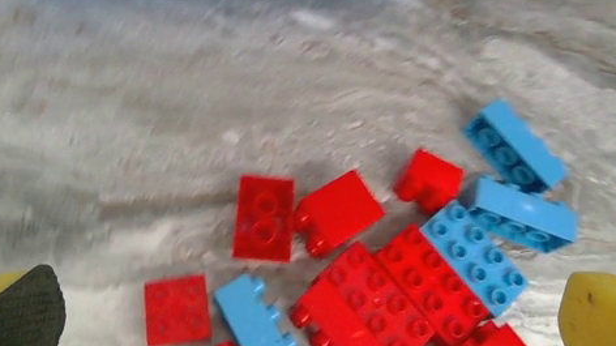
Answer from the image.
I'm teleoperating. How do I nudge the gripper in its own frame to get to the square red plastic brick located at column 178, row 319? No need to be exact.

Left: 6 centimetres, down: 14 centimetres, forward: 12 centimetres

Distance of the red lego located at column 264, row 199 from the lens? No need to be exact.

29 centimetres

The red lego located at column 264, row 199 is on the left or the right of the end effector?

Left

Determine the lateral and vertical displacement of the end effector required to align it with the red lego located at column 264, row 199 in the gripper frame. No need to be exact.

Left: 2 centimetres, down: 10 centimetres

